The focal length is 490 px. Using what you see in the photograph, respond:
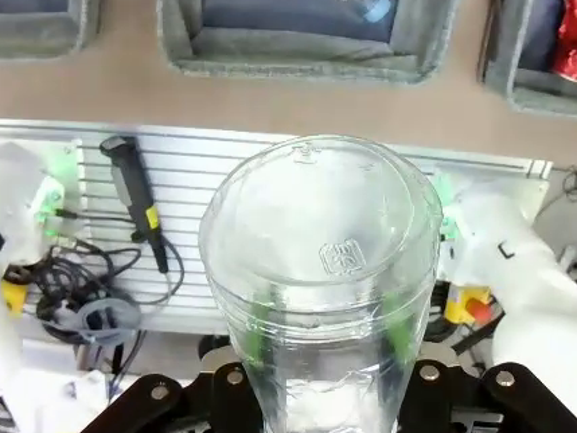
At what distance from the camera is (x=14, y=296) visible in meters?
0.82

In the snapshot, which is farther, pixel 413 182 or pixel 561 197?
pixel 561 197

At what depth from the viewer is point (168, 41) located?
0.44 meters

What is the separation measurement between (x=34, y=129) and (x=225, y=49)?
383 mm

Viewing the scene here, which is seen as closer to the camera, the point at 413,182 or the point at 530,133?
the point at 413,182

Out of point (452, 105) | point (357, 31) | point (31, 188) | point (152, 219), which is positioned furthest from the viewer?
point (152, 219)

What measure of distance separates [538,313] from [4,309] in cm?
65.7

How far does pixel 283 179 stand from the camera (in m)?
0.10

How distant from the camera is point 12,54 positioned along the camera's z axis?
428 millimetres

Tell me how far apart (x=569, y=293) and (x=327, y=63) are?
1.512 ft

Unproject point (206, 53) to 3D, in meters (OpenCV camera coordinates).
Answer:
(-0.088, -0.174, 0.496)

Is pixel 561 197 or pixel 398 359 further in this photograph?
pixel 561 197

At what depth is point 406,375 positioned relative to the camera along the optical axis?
4.07 inches

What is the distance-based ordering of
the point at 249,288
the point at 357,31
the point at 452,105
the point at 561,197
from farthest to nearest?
the point at 561,197
the point at 452,105
the point at 357,31
the point at 249,288

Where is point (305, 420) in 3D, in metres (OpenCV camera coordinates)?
(0.004, 0.046, 0.104)

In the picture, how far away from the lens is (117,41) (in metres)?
0.50

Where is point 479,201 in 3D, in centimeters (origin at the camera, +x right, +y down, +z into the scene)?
(32.4, -2.4, 78.6)

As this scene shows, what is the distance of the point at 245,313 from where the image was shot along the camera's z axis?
8.8 cm

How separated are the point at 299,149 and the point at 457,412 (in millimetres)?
69

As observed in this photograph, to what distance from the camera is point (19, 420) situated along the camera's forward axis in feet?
3.08

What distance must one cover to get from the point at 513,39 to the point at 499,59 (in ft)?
0.12

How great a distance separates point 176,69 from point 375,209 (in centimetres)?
39.3

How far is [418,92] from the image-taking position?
56.1 centimetres
